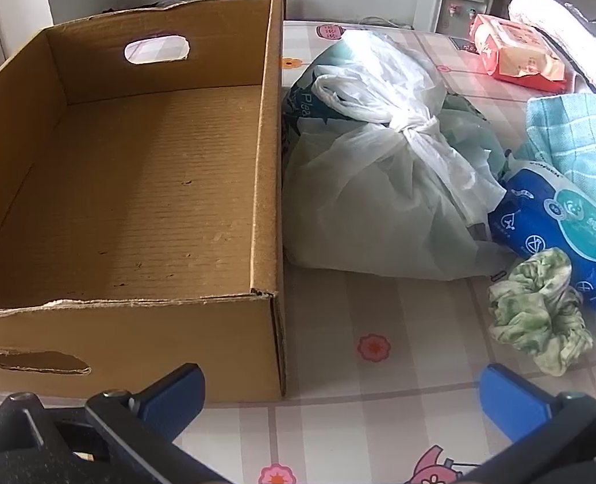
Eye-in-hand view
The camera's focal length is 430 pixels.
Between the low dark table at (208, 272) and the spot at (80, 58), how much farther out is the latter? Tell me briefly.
I'd need a view that shows the low dark table, and this one doesn't.
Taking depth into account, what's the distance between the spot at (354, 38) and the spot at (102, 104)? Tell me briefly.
distance from the spot at (354, 38) to the spot at (102, 104) is roughly 315 millimeters
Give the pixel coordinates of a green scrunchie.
(539, 315)
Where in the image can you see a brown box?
(108, 197)
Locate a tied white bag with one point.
(385, 175)
